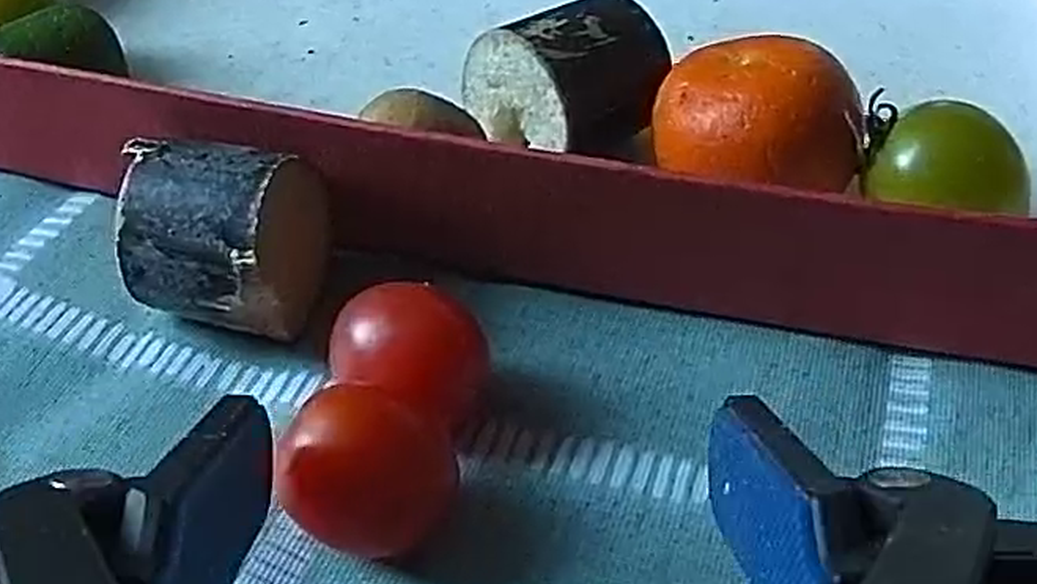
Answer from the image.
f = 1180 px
The red cherry tomato located at (367,479) doesn't move. Which way, right or left, does the green tomato located at (954,159) need to travel in the image to reach it?
left
Can you confirm whether the red cherry tomato located at (367,479) is narrower than 50 mm?
yes
To place the red cherry tomato located at (367,479) at the green tomato located at (954,159), would a person move it down or up in the picture?
up
